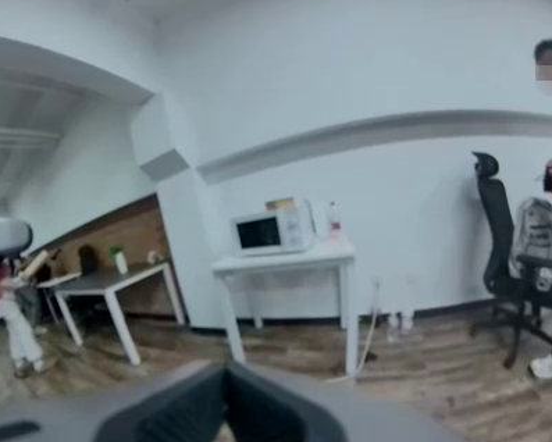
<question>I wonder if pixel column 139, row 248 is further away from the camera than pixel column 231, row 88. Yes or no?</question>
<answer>yes</answer>
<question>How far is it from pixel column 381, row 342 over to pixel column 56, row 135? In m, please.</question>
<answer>4.41</answer>
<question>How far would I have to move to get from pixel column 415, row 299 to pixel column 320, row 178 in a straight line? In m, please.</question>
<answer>1.17</answer>
